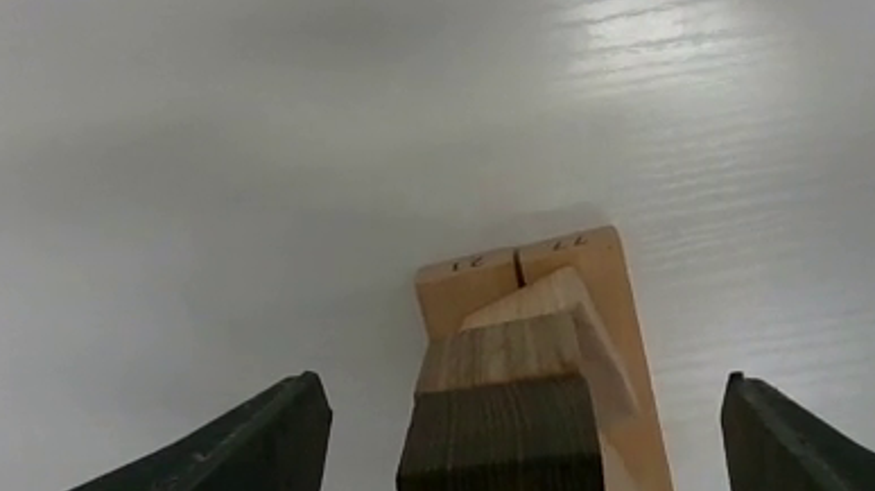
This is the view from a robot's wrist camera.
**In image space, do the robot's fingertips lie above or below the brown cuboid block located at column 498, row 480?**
above

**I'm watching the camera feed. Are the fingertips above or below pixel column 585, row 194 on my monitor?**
below

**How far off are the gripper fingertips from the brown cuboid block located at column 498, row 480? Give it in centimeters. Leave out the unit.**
2.5

